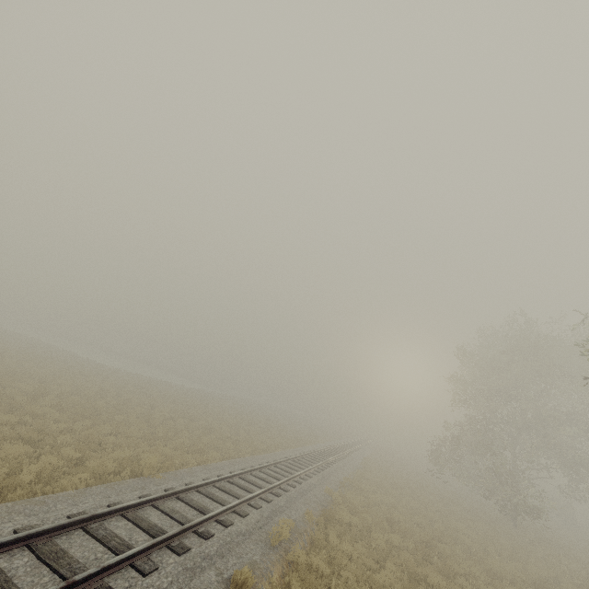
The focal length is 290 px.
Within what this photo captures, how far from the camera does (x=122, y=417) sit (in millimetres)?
17016

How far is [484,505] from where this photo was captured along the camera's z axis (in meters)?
28.7

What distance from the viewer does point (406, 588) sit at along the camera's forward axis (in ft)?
29.1

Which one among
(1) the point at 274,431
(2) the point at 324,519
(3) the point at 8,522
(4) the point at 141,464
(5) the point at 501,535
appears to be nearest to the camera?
(3) the point at 8,522

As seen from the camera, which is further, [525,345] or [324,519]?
[525,345]

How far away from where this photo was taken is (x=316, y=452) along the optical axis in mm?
25516

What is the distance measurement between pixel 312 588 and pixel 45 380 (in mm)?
22162

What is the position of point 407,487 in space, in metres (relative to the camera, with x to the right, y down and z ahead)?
(9.73, 16.64, 25.42)

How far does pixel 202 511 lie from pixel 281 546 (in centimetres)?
265

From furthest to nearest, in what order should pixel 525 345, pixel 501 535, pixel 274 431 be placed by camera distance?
pixel 274 431 > pixel 525 345 > pixel 501 535

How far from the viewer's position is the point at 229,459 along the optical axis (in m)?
17.0

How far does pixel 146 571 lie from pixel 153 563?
268 mm

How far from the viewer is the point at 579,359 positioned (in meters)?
24.2

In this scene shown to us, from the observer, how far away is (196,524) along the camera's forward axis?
7.86 meters

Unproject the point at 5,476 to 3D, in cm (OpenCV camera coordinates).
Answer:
(-779, 491, 795)

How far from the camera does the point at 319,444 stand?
3434cm

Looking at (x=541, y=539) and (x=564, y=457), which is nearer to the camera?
(x=541, y=539)

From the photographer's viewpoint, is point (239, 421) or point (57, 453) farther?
point (239, 421)

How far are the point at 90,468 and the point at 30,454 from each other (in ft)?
7.08

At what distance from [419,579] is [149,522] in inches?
366
